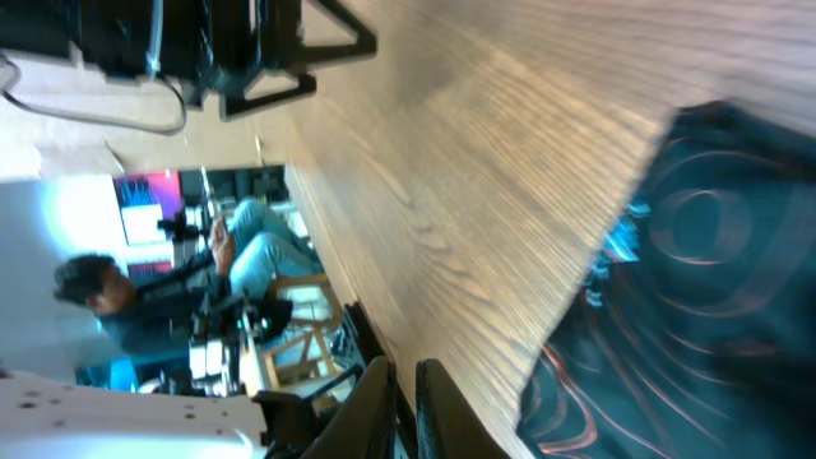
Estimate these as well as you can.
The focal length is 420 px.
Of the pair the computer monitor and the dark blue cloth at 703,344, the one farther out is the computer monitor.
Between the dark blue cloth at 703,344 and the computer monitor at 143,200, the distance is 326 cm.
